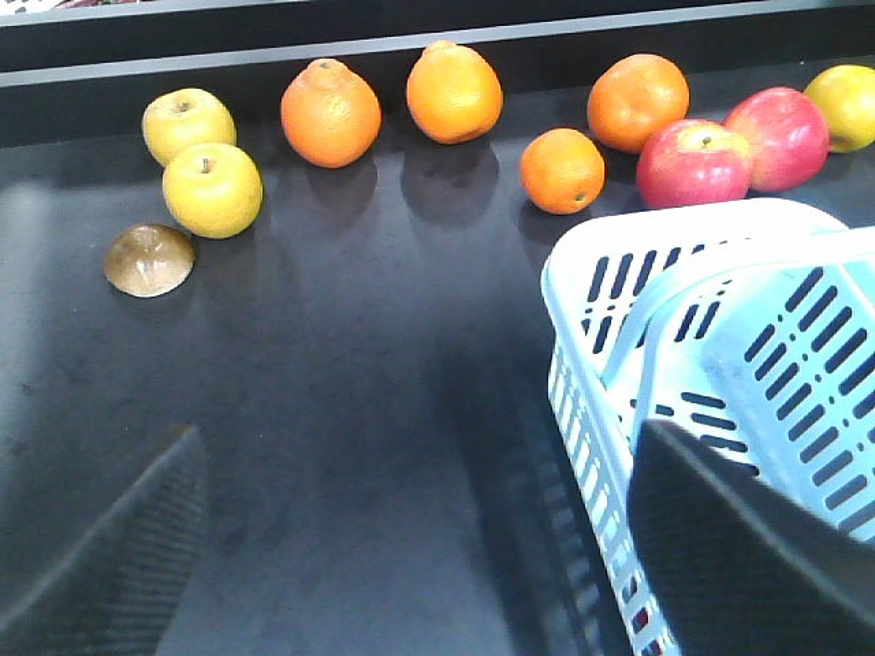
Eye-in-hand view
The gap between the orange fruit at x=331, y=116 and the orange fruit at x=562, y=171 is 140 mm.
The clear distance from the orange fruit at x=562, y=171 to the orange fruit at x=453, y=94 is 58 mm.
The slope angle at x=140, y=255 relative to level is 21°.
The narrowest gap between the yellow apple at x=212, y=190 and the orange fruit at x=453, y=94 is 161 mm.
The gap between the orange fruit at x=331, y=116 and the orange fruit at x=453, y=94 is 26 mm.
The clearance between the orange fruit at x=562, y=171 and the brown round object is 293 mm.
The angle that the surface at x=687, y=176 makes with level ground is 46°.
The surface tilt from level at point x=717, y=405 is 0°.
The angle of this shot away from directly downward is 36°.
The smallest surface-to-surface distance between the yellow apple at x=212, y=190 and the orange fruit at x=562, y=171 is 230 mm.
